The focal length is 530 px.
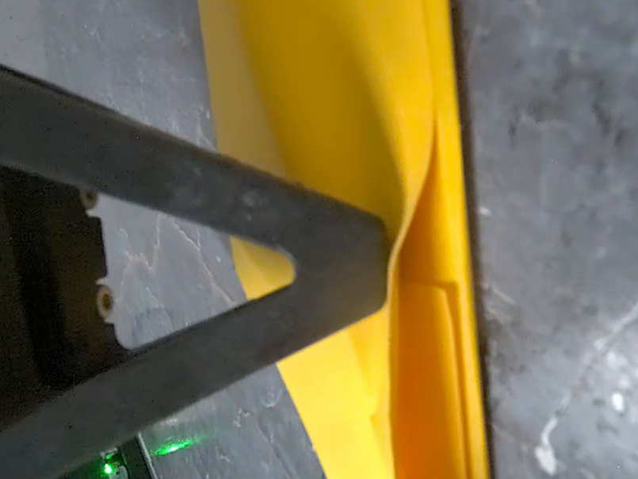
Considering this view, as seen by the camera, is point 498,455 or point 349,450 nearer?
point 498,455

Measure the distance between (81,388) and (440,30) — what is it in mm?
72

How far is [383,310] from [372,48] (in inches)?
1.62

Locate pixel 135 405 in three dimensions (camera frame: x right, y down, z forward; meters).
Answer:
(-0.027, 0.025, 0.088)

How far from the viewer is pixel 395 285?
0.09 m

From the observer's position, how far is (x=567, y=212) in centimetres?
6.3

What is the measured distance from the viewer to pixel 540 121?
0.07 metres

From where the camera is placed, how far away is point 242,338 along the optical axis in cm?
8.9

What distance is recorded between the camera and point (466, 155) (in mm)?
78

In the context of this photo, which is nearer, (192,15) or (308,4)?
(308,4)

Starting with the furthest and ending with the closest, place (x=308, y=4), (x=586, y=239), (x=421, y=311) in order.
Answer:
(x=308, y=4) > (x=421, y=311) > (x=586, y=239)

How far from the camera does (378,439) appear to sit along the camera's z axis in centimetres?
10.2

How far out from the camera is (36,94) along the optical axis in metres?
0.08

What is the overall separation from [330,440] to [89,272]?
59 millimetres

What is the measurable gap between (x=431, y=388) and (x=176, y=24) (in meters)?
0.15

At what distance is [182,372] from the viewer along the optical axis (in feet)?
0.29

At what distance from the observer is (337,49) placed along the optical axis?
102 millimetres

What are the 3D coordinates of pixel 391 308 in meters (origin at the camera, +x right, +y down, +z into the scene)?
(0.012, 0.011, 0.088)

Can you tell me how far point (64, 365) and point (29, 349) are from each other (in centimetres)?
1.2

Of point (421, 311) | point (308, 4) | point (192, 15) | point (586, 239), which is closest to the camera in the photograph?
point (586, 239)

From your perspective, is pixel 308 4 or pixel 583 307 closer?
pixel 583 307

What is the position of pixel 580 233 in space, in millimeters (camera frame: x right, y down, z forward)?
(32, -1, 61)
